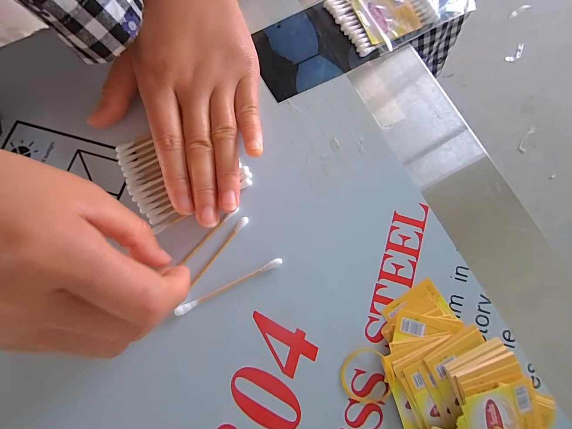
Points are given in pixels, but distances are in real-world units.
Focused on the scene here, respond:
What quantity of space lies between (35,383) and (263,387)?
0.441 ft

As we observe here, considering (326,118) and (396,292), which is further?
(326,118)

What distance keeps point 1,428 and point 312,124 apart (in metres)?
0.265

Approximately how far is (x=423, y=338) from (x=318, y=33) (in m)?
0.227

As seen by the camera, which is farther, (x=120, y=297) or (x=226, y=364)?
(x=226, y=364)

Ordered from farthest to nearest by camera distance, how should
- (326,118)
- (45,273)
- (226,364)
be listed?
1. (326,118)
2. (226,364)
3. (45,273)

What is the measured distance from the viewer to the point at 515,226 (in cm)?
18.2

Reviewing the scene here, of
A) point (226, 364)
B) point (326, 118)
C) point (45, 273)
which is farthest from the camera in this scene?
point (326, 118)

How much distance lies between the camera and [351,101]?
20.6cm

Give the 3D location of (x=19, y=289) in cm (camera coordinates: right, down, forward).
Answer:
(-9.3, 2.6, 9.7)

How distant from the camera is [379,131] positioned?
0.202 m

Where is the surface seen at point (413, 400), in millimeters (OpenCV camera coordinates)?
(74, 108, 163)

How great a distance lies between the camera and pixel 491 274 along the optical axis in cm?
18.5

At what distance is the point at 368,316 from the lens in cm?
17.7

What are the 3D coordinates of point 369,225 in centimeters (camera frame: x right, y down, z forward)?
(5.6, 0.8, 18.8)

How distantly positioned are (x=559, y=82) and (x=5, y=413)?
1.072m

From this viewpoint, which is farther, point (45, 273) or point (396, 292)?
point (396, 292)

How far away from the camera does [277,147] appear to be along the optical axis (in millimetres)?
197

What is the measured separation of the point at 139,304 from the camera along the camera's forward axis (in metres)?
0.108

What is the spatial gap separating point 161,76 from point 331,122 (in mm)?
115

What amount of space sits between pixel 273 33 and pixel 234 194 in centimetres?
13.2

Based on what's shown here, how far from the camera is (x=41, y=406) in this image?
163 mm

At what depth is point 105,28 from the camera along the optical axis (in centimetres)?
14.2
